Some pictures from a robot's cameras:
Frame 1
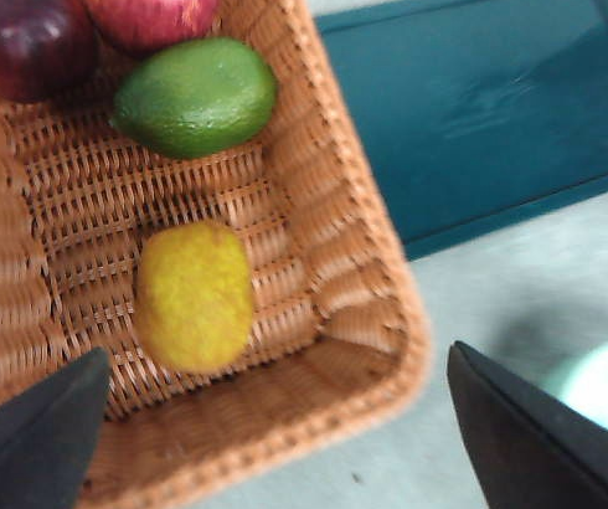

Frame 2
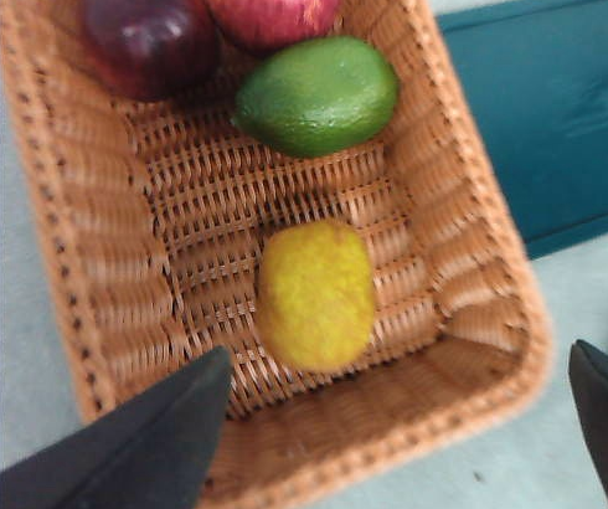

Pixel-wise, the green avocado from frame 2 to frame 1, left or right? left
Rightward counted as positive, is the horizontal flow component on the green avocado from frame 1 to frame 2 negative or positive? positive
